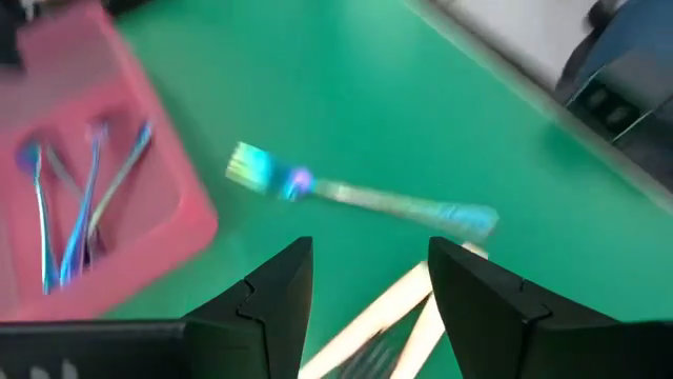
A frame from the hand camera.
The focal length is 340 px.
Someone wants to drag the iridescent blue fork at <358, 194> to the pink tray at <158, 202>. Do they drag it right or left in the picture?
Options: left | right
left
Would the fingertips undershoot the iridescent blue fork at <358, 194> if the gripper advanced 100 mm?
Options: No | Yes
Yes
